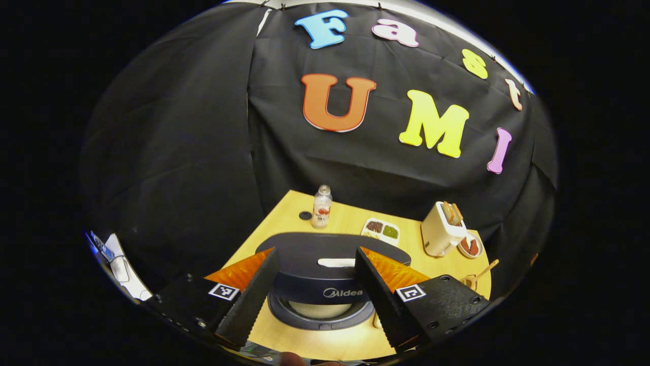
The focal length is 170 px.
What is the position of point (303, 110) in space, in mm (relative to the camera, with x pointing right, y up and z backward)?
(-83, 359, -618)

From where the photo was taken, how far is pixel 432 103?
19.00 inches

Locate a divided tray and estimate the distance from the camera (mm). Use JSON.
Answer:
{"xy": [380, 230], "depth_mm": 564}

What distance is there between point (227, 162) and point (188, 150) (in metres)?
0.218

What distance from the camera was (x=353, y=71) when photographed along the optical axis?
49.6 cm

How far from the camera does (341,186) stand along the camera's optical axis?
743 mm

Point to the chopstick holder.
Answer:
(470, 281)

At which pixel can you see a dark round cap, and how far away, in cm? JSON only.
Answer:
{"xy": [305, 216], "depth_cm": 60.2}

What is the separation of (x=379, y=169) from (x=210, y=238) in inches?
38.16

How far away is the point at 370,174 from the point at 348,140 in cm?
19.2

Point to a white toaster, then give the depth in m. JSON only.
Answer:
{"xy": [442, 230], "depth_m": 0.413}

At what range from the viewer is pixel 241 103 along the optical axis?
1.870 ft

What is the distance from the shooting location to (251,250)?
17.48 inches

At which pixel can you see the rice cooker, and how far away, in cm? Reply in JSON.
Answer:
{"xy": [325, 284], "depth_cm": 11.7}

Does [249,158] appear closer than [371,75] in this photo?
No

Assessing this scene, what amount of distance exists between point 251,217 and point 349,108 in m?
0.879

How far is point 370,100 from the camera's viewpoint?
548 mm

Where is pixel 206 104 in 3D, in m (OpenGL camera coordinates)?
(-0.465, 0.365, -0.439)

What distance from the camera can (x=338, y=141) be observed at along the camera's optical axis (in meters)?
0.654

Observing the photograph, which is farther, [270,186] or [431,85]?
[270,186]

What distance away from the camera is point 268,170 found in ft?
2.582

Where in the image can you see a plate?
[470,245]
